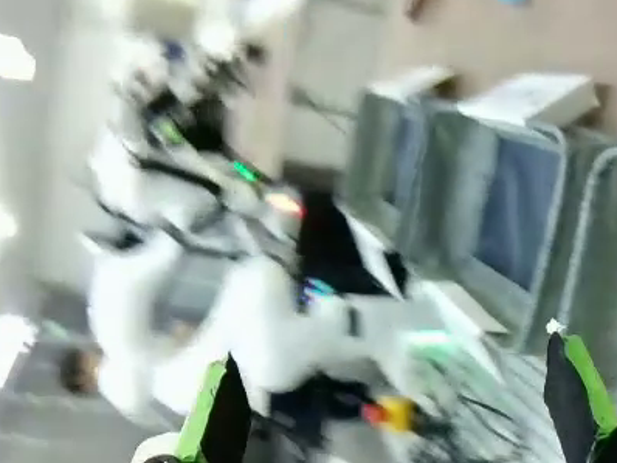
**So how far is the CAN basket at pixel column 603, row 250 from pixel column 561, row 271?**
About 38 millimeters, straight-line.

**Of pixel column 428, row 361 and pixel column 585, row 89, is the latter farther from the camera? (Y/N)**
N

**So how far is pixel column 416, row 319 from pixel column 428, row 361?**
The distance is about 75 millimeters.

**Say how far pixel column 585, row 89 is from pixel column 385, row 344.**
Roughly 566 millimeters in a straight line.

